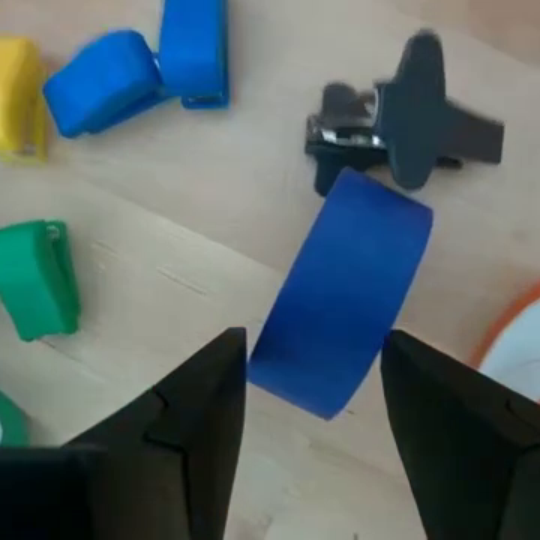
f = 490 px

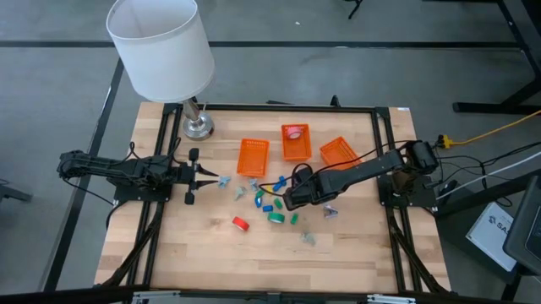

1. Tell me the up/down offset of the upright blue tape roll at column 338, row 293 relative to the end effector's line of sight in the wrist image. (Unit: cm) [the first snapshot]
Go 1.7 cm up.
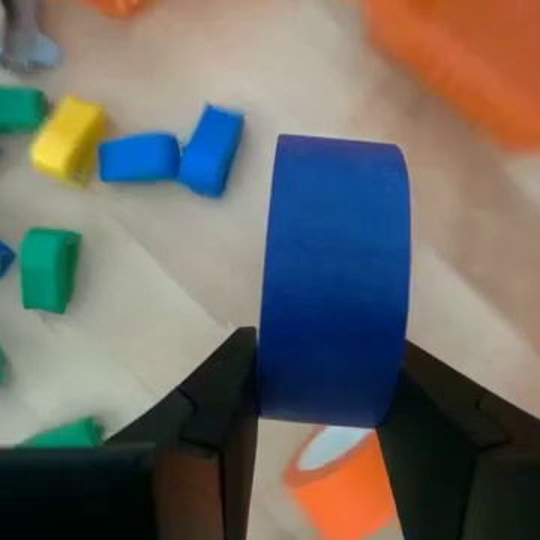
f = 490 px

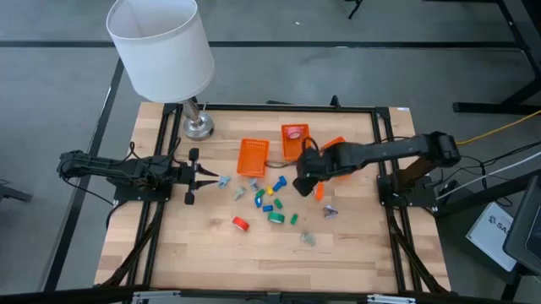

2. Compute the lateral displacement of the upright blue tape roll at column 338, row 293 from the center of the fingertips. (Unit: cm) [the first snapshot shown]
Roughly 0.2 cm right for the upright blue tape roll at column 338, row 293.
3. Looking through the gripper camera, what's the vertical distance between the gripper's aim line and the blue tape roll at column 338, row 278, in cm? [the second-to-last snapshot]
That's 2.6 cm up, gripper frame.
